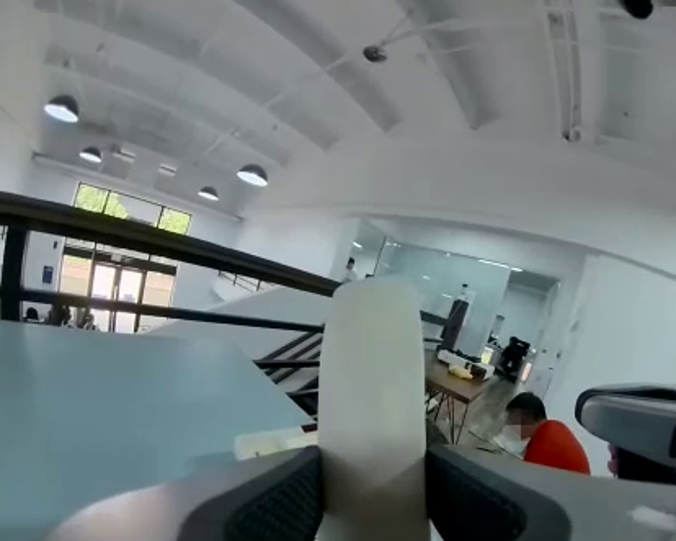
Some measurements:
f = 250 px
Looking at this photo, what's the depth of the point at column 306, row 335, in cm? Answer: Approximately 294.1 centimeters.
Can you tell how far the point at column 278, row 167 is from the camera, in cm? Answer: Approximately 569.7 centimeters.
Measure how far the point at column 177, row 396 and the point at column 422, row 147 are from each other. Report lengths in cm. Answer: Approximately 389.8 centimeters.
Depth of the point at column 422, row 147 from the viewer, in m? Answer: Approximately 3.375 meters.
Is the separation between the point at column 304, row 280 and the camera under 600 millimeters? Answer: Nope.
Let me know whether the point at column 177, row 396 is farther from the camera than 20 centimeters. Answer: Yep.
